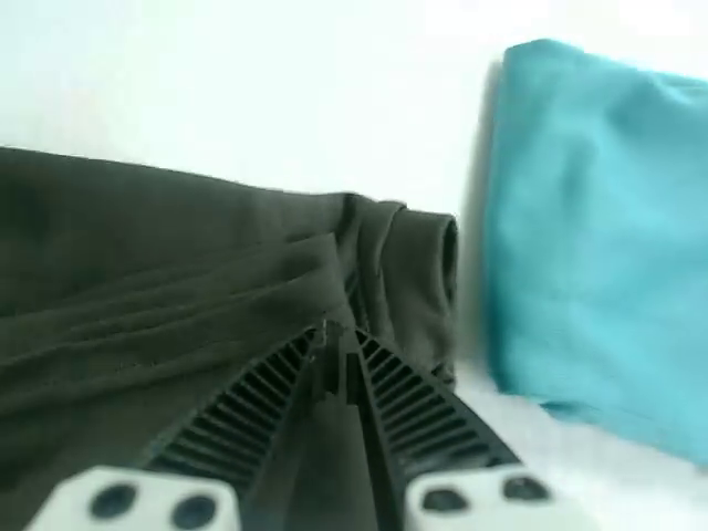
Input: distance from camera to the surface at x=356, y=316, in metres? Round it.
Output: I'd say 0.16 metres.
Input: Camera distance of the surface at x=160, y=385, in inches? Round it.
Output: The depth is 6 inches.
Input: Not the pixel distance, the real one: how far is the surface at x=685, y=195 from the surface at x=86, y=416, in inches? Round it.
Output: About 8 inches.
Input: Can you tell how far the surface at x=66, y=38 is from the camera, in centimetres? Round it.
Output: Somewhere near 19 centimetres.
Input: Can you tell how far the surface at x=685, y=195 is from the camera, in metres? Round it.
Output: It's about 0.18 metres away.
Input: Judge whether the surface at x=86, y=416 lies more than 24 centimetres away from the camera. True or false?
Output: False
